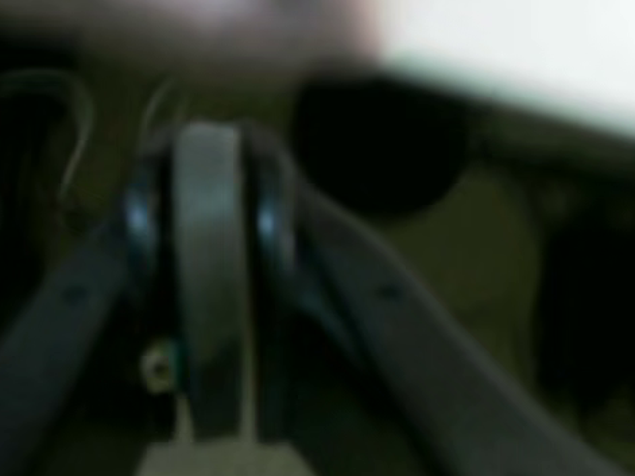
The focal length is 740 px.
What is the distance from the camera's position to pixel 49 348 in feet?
0.243

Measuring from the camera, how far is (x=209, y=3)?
0.478 feet

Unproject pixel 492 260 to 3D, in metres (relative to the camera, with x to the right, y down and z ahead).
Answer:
(0.200, 0.027, 0.894)

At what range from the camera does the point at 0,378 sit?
6.9 cm

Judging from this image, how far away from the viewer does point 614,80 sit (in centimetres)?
16.1

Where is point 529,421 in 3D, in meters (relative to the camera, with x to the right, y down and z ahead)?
(0.018, 0.016, 0.067)

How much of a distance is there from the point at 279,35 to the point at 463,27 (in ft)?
0.122

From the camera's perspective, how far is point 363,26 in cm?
15.1

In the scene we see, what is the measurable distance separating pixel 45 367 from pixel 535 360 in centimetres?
91.6

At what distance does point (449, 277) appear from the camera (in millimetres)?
887

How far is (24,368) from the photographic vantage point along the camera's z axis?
7.1 cm

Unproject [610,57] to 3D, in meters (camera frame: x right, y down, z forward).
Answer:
(0.060, -0.037, 0.160)

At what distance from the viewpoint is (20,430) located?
6.3 cm

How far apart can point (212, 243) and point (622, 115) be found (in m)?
0.109

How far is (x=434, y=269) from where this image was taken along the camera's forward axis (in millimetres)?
881
